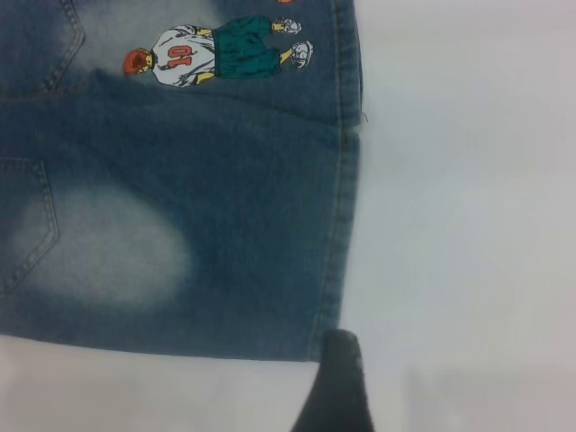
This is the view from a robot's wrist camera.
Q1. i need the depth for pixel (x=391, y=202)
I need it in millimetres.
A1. Roughly 437 millimetres.

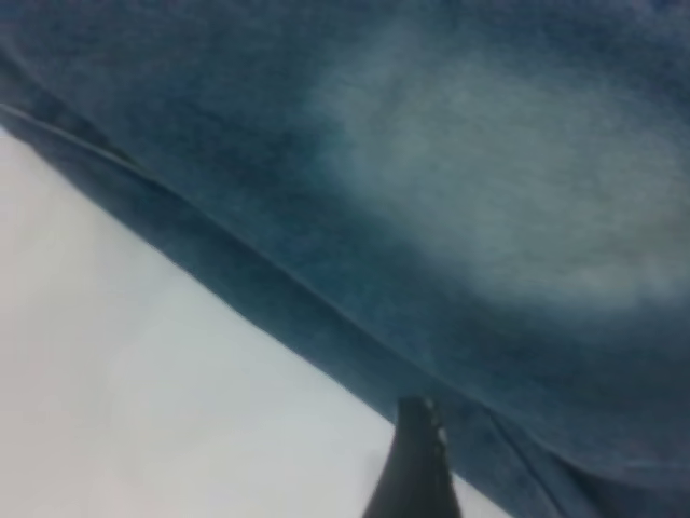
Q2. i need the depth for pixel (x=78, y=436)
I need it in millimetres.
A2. Roughly 286 millimetres.

